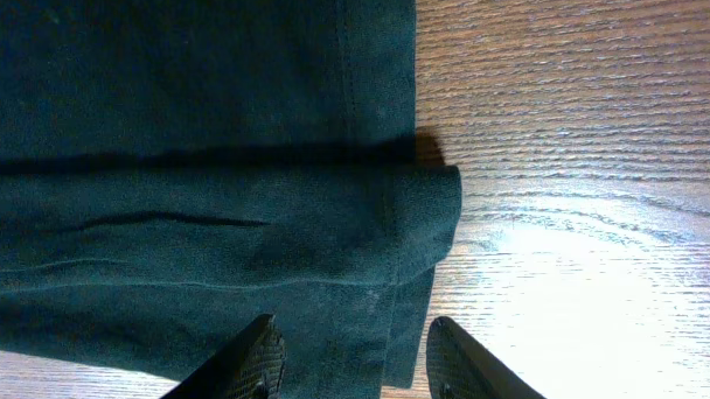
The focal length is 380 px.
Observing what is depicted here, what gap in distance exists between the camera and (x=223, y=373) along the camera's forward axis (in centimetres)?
6.3

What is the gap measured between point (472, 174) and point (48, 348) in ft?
0.713

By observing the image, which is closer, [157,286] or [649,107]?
[649,107]

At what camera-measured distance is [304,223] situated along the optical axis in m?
0.138

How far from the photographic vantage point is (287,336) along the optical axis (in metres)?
0.163

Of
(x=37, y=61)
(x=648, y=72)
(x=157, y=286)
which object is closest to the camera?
(x=648, y=72)

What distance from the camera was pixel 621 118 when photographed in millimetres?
117

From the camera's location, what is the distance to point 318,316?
0.156 metres

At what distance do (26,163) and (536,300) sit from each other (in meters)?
0.210

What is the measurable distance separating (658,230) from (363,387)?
5.02 inches

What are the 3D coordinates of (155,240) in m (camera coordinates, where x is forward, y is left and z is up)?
(0.150, 0.079, -0.016)

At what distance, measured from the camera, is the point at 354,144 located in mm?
130

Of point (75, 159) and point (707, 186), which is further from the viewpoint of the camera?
point (75, 159)

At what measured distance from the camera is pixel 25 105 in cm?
14.4

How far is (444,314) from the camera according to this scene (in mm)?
151

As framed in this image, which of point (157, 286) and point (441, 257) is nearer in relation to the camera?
point (441, 257)

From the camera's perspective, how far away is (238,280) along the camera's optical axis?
15.0 centimetres

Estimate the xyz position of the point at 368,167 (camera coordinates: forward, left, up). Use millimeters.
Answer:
(131, -5, 11)

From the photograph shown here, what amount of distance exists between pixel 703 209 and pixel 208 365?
15.2 centimetres

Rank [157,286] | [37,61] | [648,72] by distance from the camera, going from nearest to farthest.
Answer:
1. [648,72]
2. [37,61]
3. [157,286]

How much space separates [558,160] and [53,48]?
0.181 meters

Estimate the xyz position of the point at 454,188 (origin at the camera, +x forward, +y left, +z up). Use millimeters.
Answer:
(123, -32, 4)

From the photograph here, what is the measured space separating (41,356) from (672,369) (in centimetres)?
28.4
